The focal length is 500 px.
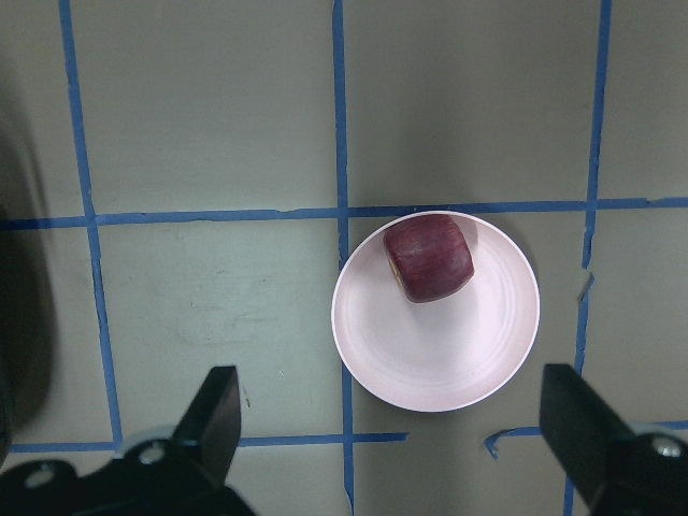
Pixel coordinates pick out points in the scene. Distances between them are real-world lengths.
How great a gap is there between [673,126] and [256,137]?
39.1cm

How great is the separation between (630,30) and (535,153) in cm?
13.5

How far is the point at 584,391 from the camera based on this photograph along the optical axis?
0.405ft

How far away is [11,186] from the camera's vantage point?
0.466 metres

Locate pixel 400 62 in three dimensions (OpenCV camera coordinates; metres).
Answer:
(0.043, -0.175, 0.455)

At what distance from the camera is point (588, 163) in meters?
0.477

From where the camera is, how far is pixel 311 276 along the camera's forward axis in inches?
19.37

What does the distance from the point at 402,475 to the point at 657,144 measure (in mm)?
419

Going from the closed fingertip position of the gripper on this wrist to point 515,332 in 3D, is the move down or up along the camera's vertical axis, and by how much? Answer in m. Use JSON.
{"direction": "down", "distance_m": 0.036}

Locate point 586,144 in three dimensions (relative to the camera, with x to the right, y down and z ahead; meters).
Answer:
(0.220, -0.105, 0.473)

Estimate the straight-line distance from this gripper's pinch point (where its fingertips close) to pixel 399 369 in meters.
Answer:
0.357

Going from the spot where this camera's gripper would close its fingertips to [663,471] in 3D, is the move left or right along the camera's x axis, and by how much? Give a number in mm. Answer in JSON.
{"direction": "right", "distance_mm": 45}

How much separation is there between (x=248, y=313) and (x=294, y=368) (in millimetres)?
73

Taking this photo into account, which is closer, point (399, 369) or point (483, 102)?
point (483, 102)

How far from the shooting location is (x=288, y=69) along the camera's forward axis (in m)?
0.453

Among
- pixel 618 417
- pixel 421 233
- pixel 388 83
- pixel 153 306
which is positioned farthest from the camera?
pixel 153 306

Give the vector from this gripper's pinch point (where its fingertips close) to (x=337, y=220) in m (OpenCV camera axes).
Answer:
(-0.027, -0.072, 0.323)

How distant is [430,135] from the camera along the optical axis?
0.468m

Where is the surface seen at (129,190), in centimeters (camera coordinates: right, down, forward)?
(-20.9, -6.1, 47.0)

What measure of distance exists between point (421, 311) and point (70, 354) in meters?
0.353

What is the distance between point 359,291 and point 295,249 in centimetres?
7.5

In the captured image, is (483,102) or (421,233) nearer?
(421,233)

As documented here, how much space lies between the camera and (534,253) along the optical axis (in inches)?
19.41

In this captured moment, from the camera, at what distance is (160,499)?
8.1cm

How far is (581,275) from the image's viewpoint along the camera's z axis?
49.9cm

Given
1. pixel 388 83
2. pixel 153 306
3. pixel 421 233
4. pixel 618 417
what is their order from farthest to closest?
1. pixel 153 306
2. pixel 388 83
3. pixel 421 233
4. pixel 618 417

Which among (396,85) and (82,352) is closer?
(396,85)
